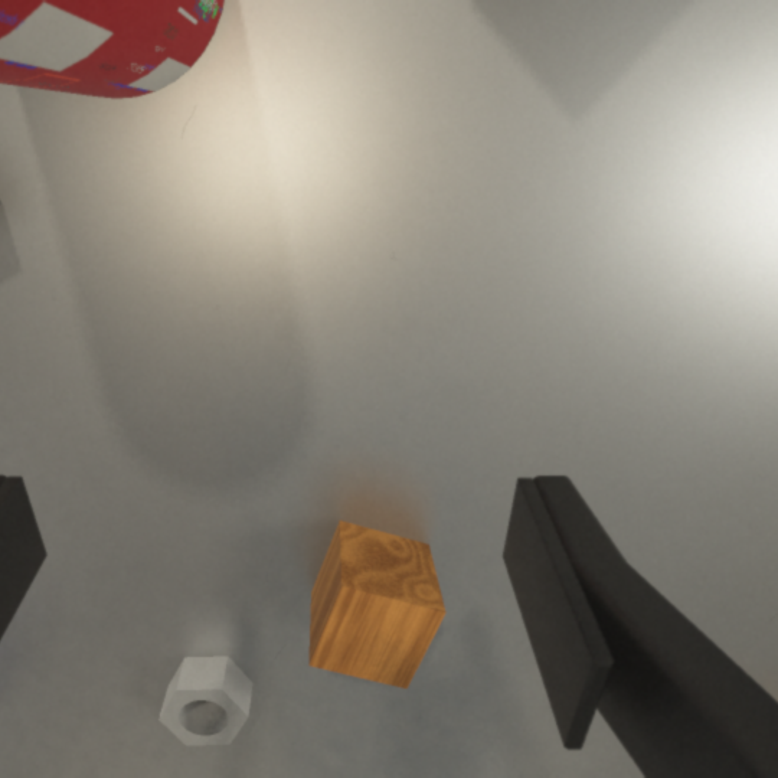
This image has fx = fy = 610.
(1) Before approaching the block at (373, 605), how far must I move horizontally and vertically to be lined up?
Solution: Right: 2.4 cm, then down: 9.6 cm.
(2) If the end effector wanted to touch the nut at (205, 715), how should it shift along each of its own axes?
Solution: Left: 4.4 cm, then down: 18.6 cm, then forward: 8.1 cm.
(3) In the image from the wrist camera, what shift lines the gripper up on the spot at (149, 126)?
Solution: Left: 4.4 cm, then up: 4.5 cm.
